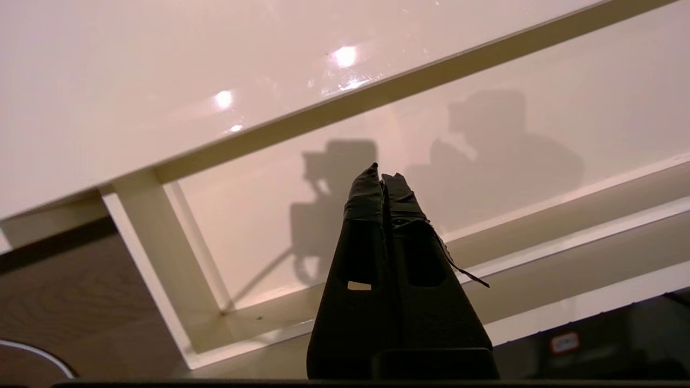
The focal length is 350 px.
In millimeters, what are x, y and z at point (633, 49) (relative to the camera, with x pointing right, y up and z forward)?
(249, 128, 303)

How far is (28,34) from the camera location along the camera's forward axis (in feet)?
0.67

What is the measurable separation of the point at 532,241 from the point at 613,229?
5.9 cm

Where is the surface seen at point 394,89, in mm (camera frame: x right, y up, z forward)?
(40, 93, 303)

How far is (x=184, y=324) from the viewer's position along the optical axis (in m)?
0.27

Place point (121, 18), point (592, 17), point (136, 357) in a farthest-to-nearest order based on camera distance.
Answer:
point (136, 357)
point (592, 17)
point (121, 18)

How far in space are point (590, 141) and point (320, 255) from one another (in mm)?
267

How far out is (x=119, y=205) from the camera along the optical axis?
0.24 m

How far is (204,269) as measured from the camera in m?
0.32

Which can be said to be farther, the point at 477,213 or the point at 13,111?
the point at 477,213

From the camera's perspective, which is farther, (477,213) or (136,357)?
(136,357)

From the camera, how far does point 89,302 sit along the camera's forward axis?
70.0 centimetres

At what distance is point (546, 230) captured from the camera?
0.29m

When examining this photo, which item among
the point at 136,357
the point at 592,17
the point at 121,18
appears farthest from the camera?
the point at 136,357

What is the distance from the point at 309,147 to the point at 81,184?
168 mm

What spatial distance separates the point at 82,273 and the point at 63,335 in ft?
0.52

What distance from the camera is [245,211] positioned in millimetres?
317

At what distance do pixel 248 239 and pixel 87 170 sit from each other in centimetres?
13.8

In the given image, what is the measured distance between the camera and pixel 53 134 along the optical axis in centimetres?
21.6

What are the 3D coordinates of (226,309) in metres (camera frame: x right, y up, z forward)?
(-0.117, -0.108, 0.331)

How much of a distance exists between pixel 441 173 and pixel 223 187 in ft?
0.64

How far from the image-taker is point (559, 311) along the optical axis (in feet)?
0.72
